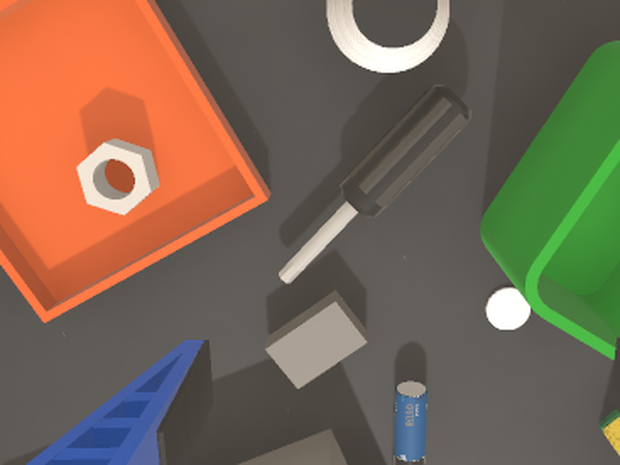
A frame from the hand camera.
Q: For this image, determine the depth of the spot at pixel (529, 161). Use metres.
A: That's 0.326 metres.
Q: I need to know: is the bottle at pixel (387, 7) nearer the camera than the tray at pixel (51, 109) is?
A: yes
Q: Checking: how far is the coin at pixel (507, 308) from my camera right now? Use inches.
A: Somewhere near 14.2 inches.
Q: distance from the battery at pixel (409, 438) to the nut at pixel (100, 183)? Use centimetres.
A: I'd say 21.5 centimetres.
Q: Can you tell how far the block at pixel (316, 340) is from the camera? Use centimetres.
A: 35.4 centimetres from the camera.
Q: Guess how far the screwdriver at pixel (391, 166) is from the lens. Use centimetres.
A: That's 31.8 centimetres.
